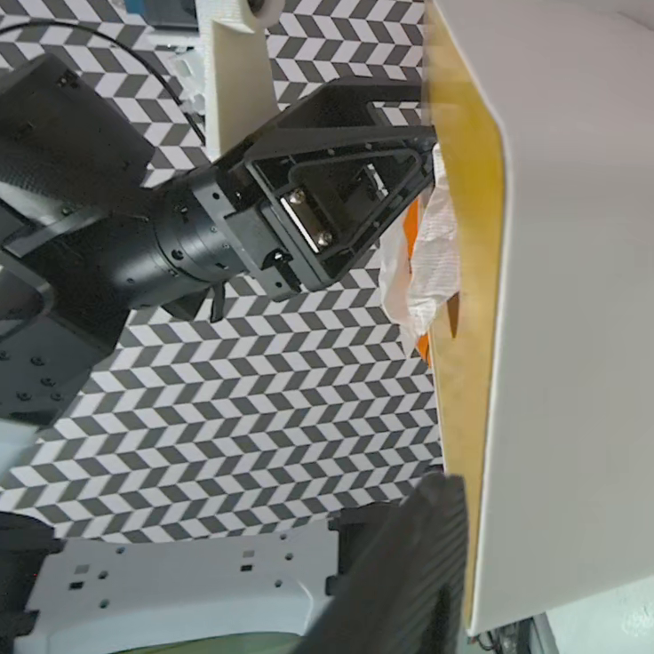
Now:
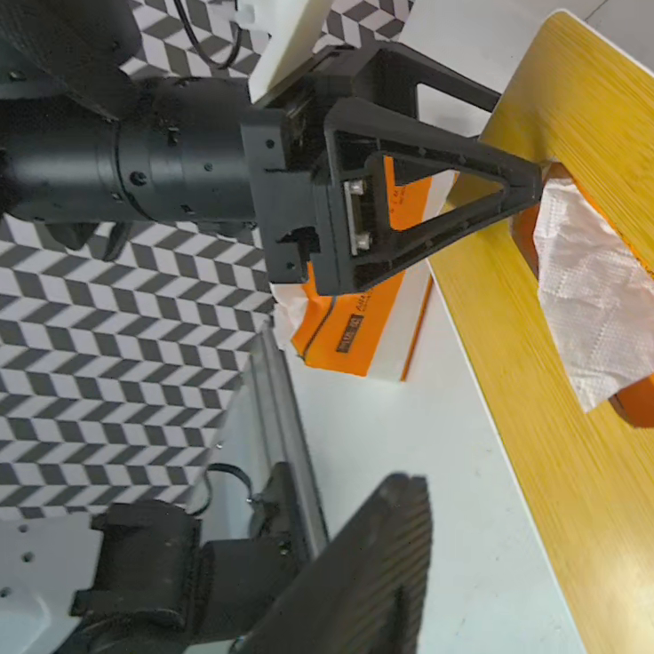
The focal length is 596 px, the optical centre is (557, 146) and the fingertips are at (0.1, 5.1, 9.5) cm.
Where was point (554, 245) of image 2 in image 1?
[436, 196]
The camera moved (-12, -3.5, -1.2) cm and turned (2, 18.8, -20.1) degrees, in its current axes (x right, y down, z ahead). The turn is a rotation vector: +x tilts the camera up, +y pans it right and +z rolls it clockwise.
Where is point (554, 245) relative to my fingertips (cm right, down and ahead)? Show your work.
Same point in image 1: (436, 196)
Lens distortion: small
With the camera's turn undone = (436, 196) rotated by (-2, -18.8, 20.1) degrees = (197, 137)
Parallax in x = 197 − 554 = -357 px
Pixels from centre = 197 − 557 = -360 px
Depth = (focal length × move right − pixels from centre × move ahead) ÷ parallax = (596 × (-12) − (-360) × (-1.2)) ÷ (-357) = (-7152 − 432) ÷ (-357) = -7584 ÷ (-357) = 21.2 cm
Right of the camera ≈ -0.1 cm
Down from the camera ≈ 3.3 cm
Offset = (right, down, depth) − fingertips = (-0.1, 3.3, 21.2) − (0.1, 5.1, 9.5) = (-0.2, -1.8, 11.7) cm
Between the fingers? no
